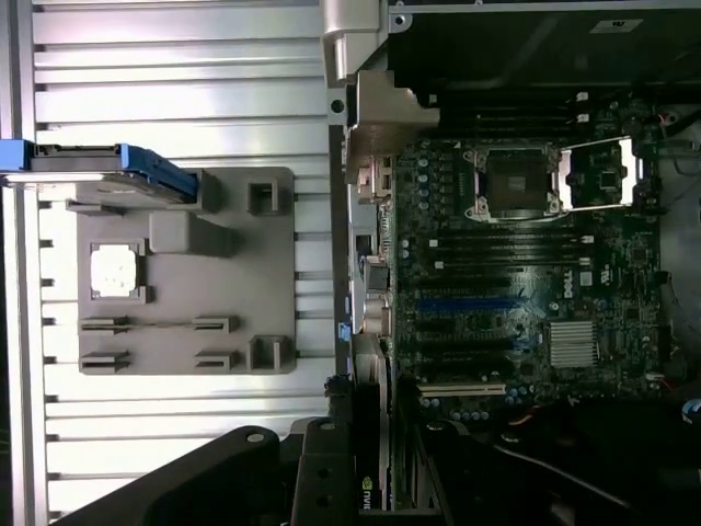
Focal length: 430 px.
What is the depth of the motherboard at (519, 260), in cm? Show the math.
True size ≈ 25.9 cm
Edges: (518, 141), (522, 405)
Apparent size = √((522 - 518)² + (405 - 141)²) = 264 px
Depth = focal length × true size / apparent size = 430 × 25.9 / 264 = 42.2 cm
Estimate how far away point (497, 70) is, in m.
0.390
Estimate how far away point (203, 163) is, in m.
0.441
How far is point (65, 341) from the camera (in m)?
0.443
